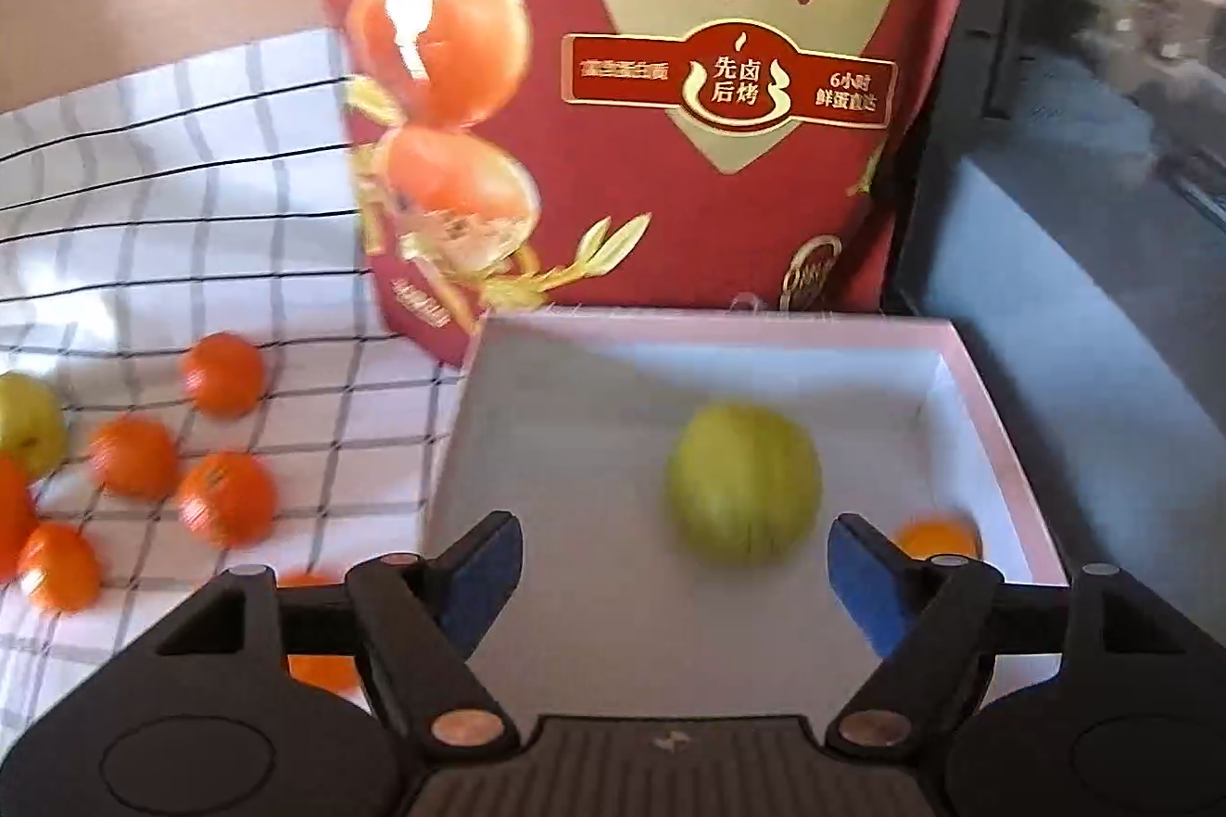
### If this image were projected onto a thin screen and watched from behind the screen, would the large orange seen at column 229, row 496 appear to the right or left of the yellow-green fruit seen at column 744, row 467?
right

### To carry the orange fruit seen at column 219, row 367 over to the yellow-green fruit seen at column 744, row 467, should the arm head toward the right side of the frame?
yes

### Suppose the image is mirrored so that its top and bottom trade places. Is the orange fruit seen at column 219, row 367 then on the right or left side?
left

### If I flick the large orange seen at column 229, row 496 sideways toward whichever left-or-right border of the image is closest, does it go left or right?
left

